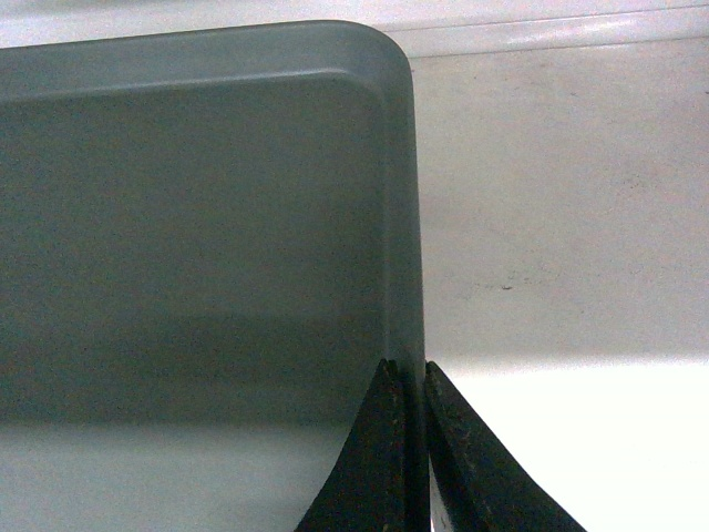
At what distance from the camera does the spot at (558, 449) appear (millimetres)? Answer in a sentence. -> The distance from the camera to the spot at (558, 449) is 172 mm.
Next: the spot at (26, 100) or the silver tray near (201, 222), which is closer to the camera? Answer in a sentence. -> Of the two, the spot at (26, 100) and the silver tray near (201, 222), the one nearest the camera is the silver tray near (201, 222).
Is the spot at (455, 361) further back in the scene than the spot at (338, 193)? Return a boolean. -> true
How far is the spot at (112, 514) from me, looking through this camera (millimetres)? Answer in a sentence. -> The distance between the lens and the spot at (112, 514) is 97 mm.
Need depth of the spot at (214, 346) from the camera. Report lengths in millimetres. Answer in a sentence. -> The spot at (214, 346) has a depth from the camera of 113 mm.
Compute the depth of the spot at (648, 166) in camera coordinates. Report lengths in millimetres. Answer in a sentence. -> Looking through the camera, the spot at (648, 166) is about 249 mm away.
